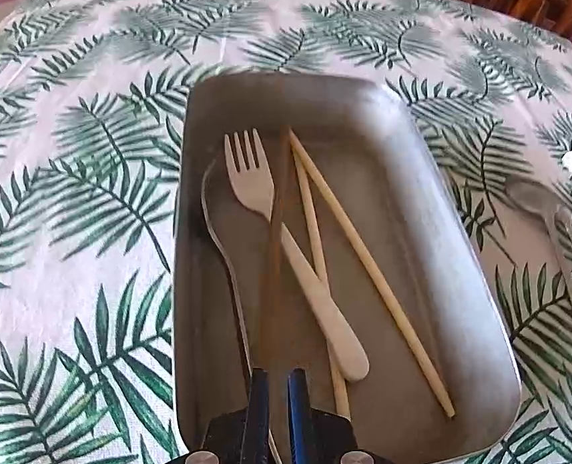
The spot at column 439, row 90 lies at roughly 0.35 m from the camera.
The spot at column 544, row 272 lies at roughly 0.23 m from the camera.
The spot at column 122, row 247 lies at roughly 0.21 m from the camera.
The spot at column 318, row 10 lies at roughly 0.44 m from the camera.
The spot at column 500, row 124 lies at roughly 0.33 m from the camera.
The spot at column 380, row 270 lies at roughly 0.21 m from the camera.
